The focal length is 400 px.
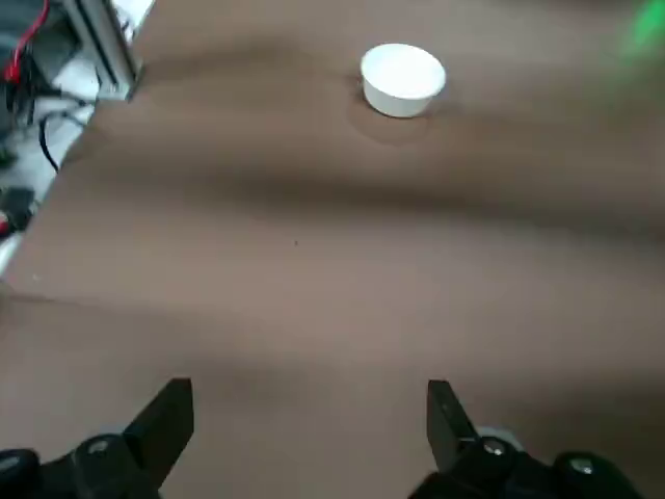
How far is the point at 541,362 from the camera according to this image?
41.6 centimetres

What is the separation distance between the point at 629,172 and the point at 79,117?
2.508 feet

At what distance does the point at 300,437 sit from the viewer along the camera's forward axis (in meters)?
0.36

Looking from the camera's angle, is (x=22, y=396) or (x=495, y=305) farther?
(x=495, y=305)

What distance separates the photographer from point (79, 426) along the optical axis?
35.6 centimetres

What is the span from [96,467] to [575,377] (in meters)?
0.45

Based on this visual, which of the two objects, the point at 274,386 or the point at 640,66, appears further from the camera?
the point at 640,66

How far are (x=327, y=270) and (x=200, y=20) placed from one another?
514 millimetres

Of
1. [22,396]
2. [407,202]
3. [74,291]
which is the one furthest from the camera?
[407,202]

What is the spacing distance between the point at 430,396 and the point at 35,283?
1.476 ft

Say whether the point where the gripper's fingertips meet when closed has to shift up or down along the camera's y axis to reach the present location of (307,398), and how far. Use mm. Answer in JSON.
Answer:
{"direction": "down", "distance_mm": 85}

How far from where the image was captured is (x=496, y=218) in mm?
506

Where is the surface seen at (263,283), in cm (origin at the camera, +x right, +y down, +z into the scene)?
(-7.7, 3.0, 43.8)

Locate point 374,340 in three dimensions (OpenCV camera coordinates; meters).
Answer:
(0.041, 0.088, 0.416)

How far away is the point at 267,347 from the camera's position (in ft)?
1.32

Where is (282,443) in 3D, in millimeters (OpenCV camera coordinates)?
(-47, 169, 361)

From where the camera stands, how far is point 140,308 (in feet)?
1.36

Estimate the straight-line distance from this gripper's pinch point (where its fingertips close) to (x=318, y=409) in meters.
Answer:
0.24

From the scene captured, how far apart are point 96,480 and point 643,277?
576 millimetres

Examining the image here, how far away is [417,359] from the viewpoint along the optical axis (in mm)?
409

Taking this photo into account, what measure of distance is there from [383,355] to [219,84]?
1.491 feet

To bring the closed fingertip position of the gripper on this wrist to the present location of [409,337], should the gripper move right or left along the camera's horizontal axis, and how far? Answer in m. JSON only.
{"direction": "right", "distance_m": 0.087}

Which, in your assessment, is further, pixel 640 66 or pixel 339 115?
pixel 640 66

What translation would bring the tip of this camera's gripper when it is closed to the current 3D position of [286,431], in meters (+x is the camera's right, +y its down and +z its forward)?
(-0.036, 0.110, 0.210)

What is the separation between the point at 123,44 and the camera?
51.9 centimetres

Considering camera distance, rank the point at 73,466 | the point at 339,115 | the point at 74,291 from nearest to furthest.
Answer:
1. the point at 73,466
2. the point at 74,291
3. the point at 339,115

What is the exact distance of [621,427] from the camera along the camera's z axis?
1.278 feet
